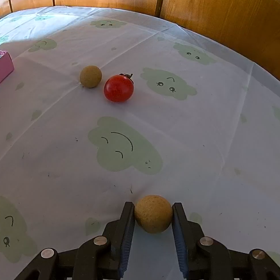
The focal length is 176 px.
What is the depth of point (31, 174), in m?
0.118
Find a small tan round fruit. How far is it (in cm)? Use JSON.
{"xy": [153, 213], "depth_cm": 10.3}
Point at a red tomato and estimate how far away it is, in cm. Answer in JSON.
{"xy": [118, 88], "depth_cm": 14.8}
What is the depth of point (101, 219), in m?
0.116
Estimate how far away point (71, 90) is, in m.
0.159
